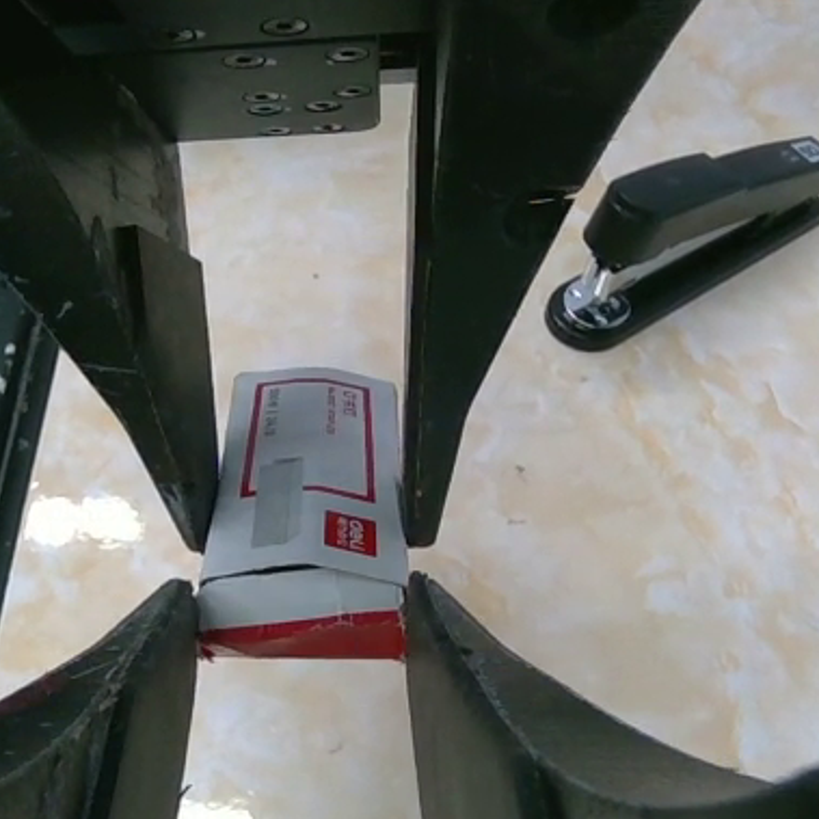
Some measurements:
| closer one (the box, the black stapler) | The box. |
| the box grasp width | 35 millimetres. |
